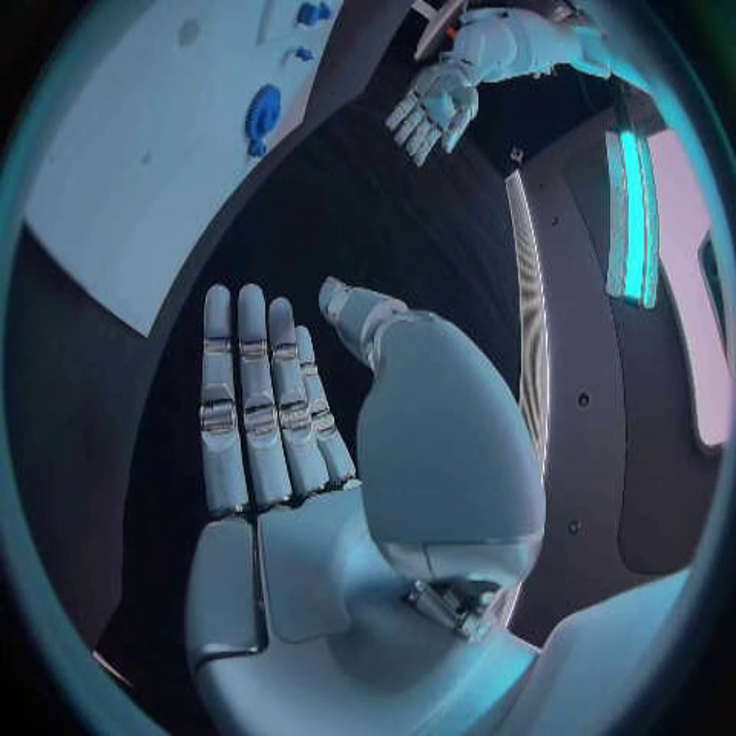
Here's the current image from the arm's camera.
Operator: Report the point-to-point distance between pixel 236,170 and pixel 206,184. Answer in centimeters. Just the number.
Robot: 6.4
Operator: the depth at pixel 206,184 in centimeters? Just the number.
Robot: 15.6
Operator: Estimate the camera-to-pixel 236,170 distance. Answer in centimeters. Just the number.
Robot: 19.9
